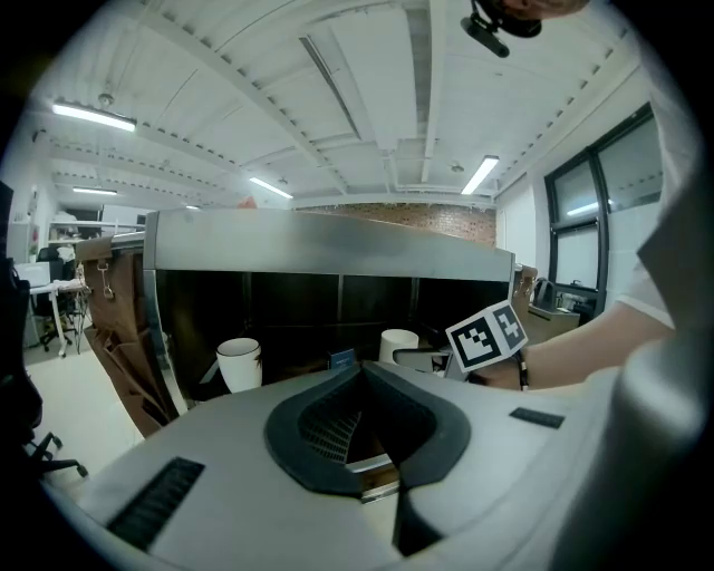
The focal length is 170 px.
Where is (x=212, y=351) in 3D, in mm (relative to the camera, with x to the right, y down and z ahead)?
(-342, 160, 304)

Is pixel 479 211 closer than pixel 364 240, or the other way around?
pixel 364 240

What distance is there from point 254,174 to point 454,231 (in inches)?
176.50

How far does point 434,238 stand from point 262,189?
15.778ft

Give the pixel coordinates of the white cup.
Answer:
[398, 345]

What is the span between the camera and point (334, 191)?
3.771m

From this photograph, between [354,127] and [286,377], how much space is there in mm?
2375

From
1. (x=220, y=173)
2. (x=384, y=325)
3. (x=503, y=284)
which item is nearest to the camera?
(x=503, y=284)

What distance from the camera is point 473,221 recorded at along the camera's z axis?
10.469 feet

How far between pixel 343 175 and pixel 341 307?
3488 millimetres

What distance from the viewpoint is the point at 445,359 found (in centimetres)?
21.9

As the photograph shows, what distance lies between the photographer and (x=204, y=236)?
159 millimetres

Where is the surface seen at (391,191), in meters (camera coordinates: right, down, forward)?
(0.694, -1.998, 3.340)

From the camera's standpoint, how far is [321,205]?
388.2 cm

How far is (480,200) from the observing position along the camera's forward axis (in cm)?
298.2

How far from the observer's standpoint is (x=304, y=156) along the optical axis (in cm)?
245.2

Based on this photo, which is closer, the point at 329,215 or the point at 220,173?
the point at 329,215

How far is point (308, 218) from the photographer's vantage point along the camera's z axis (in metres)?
0.195
